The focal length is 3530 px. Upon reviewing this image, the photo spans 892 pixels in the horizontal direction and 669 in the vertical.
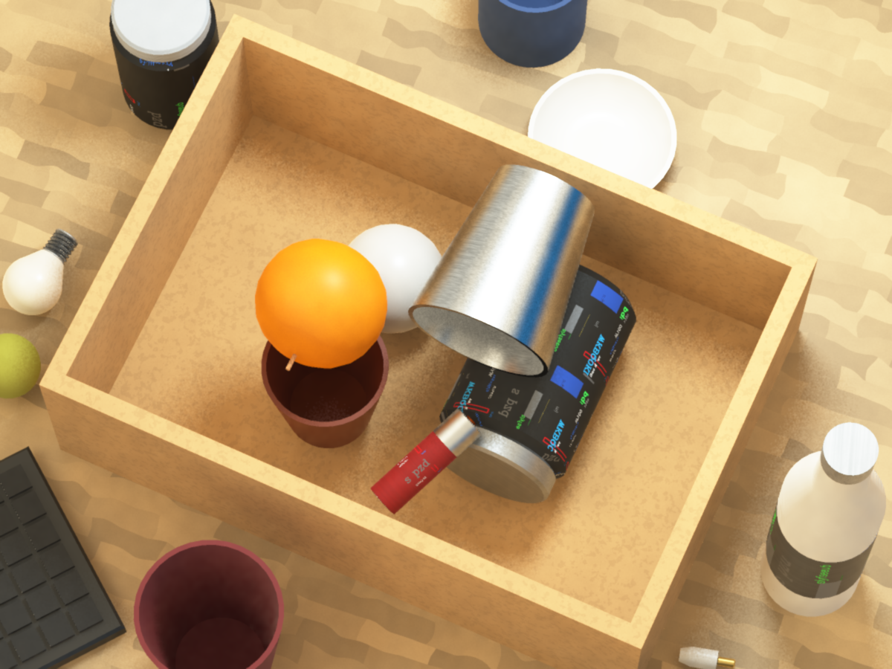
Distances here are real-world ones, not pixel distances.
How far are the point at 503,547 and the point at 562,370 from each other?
4.76 inches

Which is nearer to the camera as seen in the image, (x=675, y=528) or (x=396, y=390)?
(x=675, y=528)

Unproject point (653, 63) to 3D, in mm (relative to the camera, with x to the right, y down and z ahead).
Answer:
(132, -172, 2246)

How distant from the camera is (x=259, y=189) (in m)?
2.21

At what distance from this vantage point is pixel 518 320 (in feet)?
6.60

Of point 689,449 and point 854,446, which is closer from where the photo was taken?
point 854,446

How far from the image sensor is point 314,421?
6.827 feet

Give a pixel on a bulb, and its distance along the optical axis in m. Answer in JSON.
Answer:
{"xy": [39, 276], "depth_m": 2.158}

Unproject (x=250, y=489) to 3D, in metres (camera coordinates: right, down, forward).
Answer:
(-0.113, 0.090, 2.048)

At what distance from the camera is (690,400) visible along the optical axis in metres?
2.17

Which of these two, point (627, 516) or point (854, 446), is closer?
point (854, 446)

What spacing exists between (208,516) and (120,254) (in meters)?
0.18

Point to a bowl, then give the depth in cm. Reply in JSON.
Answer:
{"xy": [608, 123], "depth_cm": 222.7}

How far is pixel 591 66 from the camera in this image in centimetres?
224.5

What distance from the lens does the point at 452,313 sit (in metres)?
2.08

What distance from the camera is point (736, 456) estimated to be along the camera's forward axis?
2.10 meters

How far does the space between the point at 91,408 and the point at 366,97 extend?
0.839ft

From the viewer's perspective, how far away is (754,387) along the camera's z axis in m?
2.04

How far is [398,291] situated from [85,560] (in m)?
0.25
